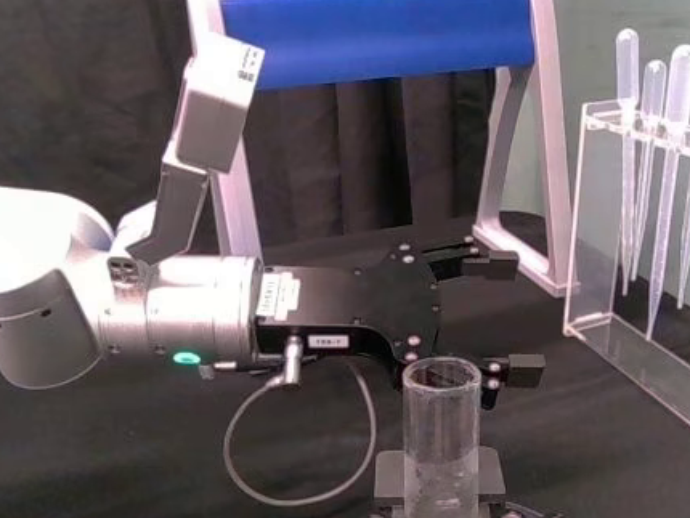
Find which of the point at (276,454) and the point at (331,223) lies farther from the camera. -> point at (331,223)
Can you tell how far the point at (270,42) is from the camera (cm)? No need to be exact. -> 48
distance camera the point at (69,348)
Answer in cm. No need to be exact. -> 33
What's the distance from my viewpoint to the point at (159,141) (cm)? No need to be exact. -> 116
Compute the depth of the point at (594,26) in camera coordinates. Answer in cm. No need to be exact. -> 104
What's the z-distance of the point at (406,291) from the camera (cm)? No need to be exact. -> 35
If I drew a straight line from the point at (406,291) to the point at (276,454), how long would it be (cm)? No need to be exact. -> 16
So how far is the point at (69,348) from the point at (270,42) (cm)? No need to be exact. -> 27
